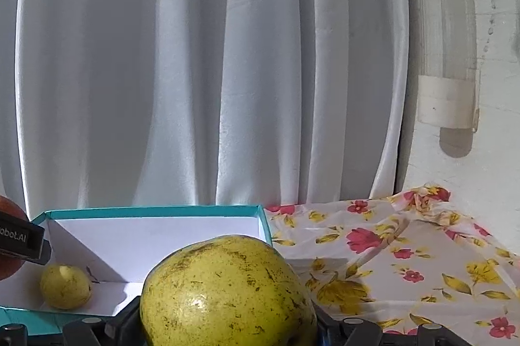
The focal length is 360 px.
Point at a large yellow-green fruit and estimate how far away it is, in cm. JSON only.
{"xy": [228, 318], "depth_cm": 9.3}
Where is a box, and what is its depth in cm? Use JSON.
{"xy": [119, 244], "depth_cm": 44.7}
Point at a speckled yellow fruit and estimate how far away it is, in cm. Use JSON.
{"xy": [65, 285], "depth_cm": 39.1}
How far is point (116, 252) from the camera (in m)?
0.452
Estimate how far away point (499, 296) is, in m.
0.370
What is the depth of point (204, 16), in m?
0.517
